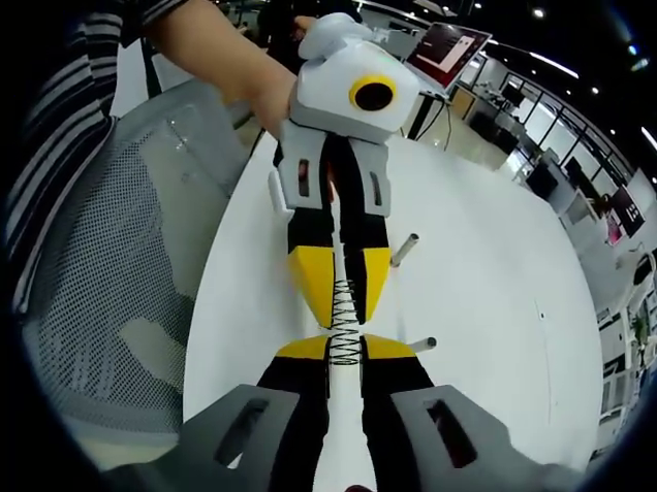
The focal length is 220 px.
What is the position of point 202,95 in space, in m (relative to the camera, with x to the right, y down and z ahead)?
(-0.182, -0.213, 0.218)

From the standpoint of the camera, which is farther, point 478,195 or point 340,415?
point 478,195

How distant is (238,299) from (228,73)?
225mm

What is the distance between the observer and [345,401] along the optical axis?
6.76 inches

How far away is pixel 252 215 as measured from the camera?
27.9 centimetres

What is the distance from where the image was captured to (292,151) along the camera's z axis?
12.3cm

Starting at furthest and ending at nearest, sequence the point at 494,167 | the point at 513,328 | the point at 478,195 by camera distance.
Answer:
1. the point at 494,167
2. the point at 478,195
3. the point at 513,328

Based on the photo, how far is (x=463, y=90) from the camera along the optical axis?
300.0 centimetres

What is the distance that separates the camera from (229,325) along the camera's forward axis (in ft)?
0.643

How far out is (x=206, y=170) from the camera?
264 millimetres

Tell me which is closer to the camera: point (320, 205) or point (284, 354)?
point (284, 354)

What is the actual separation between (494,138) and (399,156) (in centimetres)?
470.9

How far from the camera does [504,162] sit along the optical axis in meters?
2.904

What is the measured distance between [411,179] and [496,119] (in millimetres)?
4780

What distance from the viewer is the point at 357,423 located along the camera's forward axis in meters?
0.159

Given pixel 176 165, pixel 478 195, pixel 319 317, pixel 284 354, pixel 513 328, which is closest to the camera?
pixel 284 354

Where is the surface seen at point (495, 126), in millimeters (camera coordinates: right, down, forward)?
(3389, -2466, 2994)

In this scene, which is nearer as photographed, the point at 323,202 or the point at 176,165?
the point at 323,202

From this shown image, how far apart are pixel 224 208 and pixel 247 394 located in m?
0.299

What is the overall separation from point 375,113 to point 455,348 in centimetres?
26.5

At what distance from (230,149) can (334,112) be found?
0.263 meters

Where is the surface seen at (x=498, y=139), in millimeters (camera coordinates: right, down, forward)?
(3540, -2242, 3147)

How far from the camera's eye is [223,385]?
0.160 meters
